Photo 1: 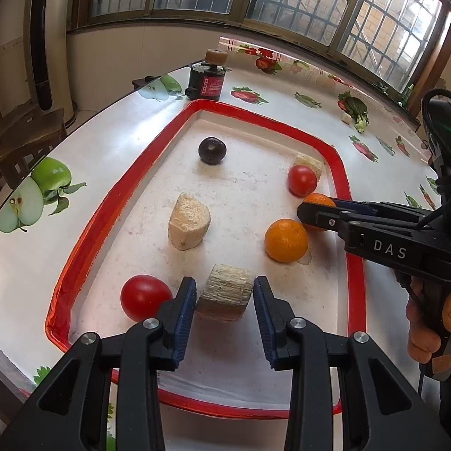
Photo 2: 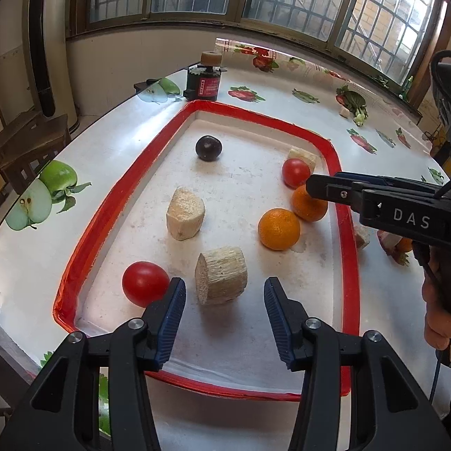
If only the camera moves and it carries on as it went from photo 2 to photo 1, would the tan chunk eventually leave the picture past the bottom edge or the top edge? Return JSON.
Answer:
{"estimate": "the bottom edge"}
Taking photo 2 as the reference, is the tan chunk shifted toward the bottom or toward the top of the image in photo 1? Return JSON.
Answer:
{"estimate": "toward the bottom"}
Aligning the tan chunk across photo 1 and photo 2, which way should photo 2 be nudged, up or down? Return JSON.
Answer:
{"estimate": "down"}
